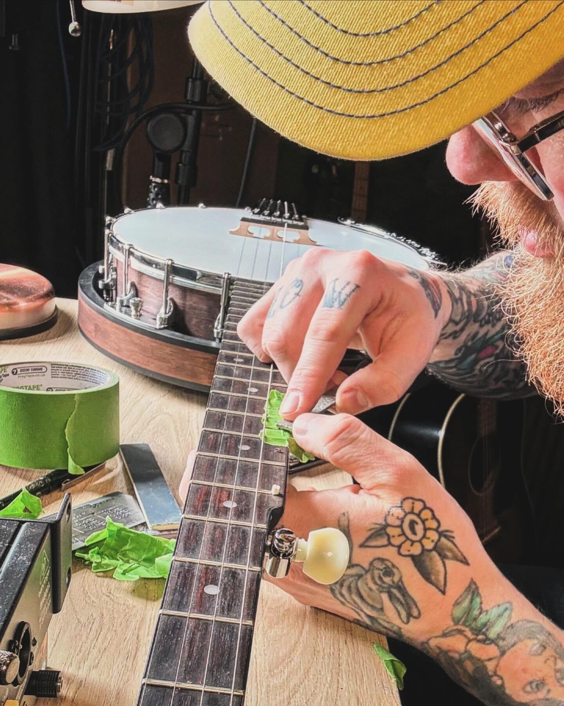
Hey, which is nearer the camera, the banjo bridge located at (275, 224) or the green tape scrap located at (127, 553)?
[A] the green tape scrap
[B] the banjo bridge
[A]
